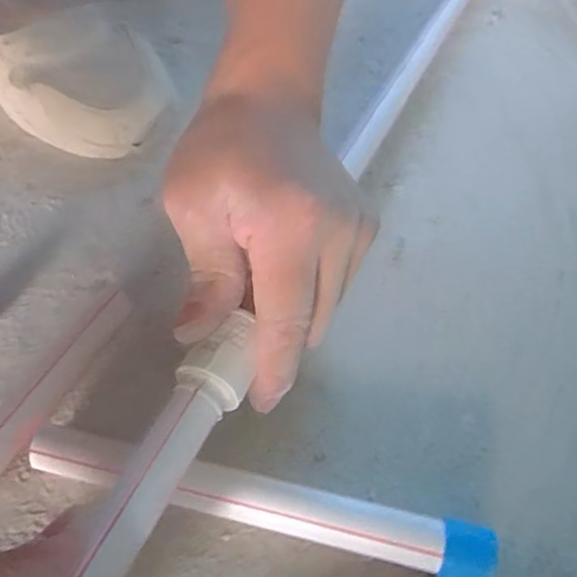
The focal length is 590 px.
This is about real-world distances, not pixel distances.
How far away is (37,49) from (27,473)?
11.08 inches

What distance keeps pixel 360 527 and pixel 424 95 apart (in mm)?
344

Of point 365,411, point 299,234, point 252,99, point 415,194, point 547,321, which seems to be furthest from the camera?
point 415,194

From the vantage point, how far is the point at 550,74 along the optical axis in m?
0.52

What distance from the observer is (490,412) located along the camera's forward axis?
0.944 ft

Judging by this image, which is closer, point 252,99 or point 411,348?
point 252,99

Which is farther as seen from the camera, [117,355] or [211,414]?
[117,355]

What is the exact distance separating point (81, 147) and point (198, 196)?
8.62 inches

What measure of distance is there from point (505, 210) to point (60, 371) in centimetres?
29.1

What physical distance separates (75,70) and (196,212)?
0.741 ft

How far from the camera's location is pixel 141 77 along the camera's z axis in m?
0.42

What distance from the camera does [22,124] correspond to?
432 mm

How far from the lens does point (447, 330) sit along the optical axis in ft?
1.05

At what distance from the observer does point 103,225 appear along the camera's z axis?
1.215 ft

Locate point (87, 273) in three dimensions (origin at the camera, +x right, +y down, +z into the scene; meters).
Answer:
(-0.117, -0.009, 0.343)

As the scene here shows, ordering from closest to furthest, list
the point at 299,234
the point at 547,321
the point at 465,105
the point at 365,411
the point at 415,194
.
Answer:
the point at 299,234, the point at 365,411, the point at 547,321, the point at 415,194, the point at 465,105

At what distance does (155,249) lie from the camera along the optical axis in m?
0.36

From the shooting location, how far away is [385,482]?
0.867 ft

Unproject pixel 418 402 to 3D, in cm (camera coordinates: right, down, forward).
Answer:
(6.5, 5.7, 29.3)

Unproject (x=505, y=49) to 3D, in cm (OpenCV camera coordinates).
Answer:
(19.9, -21.9, 54.2)

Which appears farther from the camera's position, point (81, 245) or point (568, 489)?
point (81, 245)

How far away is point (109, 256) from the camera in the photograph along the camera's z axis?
0.35m

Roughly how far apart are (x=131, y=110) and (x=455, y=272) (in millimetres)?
240
